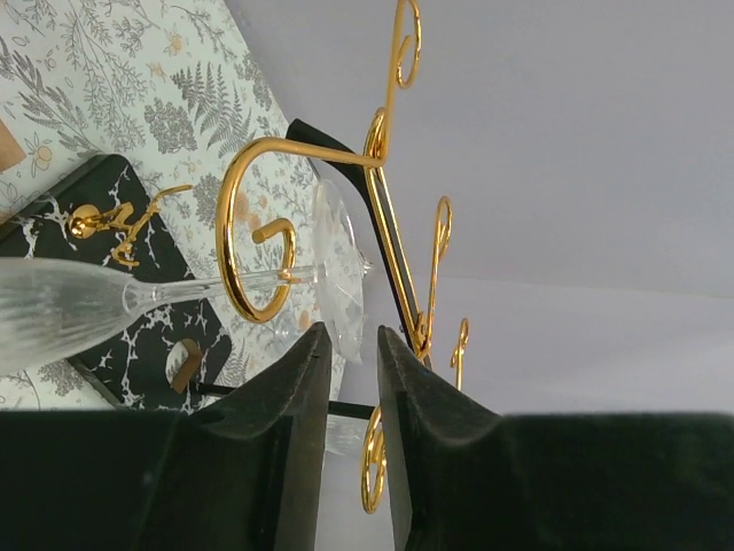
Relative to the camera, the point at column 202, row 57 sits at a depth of 48.6cm.
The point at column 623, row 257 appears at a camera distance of 85.2cm.
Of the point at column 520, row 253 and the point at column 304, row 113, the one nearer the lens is the point at column 304, row 113.
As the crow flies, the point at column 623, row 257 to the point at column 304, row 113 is 64.7cm.
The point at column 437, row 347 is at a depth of 99.2cm.
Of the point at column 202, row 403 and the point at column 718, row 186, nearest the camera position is the point at column 202, row 403.
